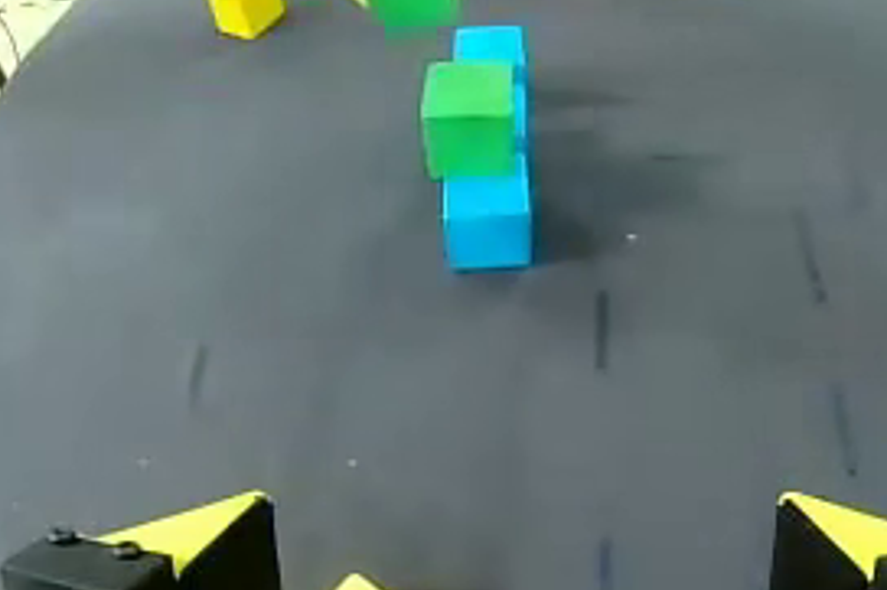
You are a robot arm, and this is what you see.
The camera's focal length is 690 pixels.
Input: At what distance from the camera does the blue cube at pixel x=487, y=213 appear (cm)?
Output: 23.3 cm
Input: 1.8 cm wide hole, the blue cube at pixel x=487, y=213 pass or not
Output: No
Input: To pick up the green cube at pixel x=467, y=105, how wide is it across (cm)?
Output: 3.0 cm
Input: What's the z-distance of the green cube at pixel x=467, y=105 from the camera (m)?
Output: 0.219 m
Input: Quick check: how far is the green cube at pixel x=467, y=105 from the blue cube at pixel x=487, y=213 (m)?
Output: 0.037 m
